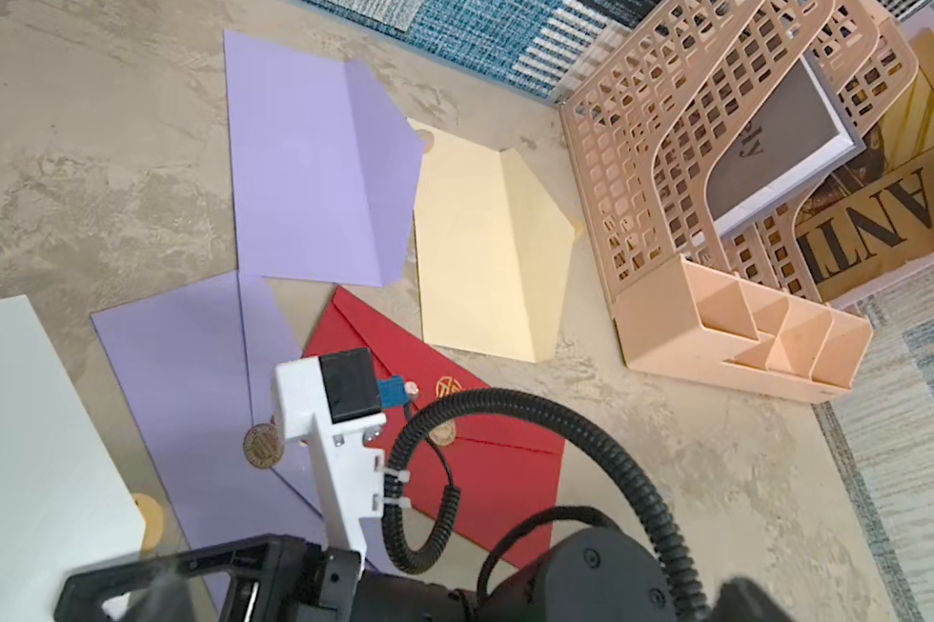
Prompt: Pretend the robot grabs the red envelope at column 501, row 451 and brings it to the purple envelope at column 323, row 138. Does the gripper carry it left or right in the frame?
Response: left

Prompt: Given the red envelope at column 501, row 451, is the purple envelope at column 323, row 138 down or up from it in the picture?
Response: up

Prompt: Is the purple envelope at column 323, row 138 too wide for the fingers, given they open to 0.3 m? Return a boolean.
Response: False

